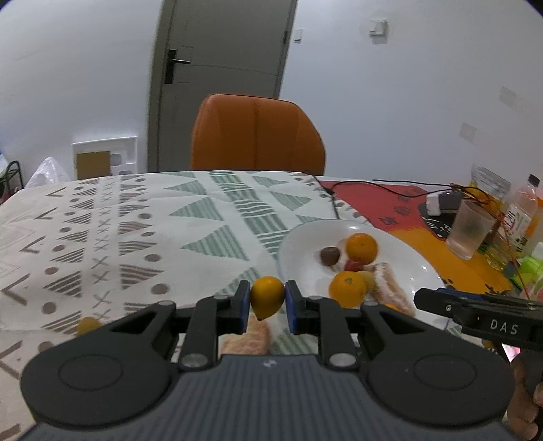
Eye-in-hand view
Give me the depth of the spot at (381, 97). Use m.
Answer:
0.899 meters
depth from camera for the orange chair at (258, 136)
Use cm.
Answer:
80.0 centimeters
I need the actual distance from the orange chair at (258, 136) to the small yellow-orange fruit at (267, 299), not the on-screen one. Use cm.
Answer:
75.1 centimeters
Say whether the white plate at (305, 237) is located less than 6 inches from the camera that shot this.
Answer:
No
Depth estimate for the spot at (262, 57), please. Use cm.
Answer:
144.0 centimeters
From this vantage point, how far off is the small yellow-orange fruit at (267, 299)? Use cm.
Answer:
13.0 centimeters
